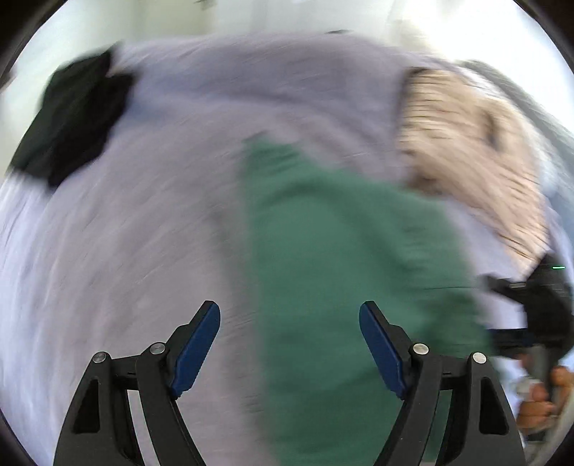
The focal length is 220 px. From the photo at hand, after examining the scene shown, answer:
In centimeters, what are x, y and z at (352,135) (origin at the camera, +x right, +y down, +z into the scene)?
(12.7, -20.6, 37.3)

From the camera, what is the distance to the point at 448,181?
1.090ft

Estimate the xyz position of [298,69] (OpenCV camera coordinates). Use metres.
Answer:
(0.030, -0.408, 0.399)

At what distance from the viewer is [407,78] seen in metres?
0.39

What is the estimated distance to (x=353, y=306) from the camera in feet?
0.66

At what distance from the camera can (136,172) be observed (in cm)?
25.3

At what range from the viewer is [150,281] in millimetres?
188

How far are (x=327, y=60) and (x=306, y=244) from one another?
1.597 ft

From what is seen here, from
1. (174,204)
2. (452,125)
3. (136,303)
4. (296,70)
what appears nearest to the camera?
(136,303)

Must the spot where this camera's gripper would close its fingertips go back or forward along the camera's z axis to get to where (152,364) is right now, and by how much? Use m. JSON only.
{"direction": "back", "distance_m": 0.069}

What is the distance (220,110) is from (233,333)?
1.238 ft

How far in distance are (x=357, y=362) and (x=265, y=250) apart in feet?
0.46

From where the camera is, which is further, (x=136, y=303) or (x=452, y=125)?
(x=452, y=125)

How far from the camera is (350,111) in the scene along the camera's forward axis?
16.11 inches

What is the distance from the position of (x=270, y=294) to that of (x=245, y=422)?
0.12m

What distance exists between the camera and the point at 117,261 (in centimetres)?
19.0

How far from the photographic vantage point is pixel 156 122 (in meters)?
0.31

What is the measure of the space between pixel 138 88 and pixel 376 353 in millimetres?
591

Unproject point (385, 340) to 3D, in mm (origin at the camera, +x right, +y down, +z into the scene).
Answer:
(42, 41, 80)

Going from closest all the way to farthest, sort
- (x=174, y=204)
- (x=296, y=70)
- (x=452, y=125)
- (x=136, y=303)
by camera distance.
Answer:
(x=136, y=303)
(x=174, y=204)
(x=452, y=125)
(x=296, y=70)

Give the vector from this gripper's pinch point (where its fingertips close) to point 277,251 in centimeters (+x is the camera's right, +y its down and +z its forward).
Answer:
(-0.7, -2.7, 8.8)

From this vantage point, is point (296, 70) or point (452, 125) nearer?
point (452, 125)

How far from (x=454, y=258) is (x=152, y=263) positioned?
37.5 cm

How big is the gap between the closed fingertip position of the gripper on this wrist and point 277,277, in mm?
77

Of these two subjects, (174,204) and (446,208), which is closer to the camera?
(174,204)

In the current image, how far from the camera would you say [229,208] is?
0.781ft

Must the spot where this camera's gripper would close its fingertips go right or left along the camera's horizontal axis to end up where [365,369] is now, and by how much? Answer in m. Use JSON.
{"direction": "right", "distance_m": 0.073}
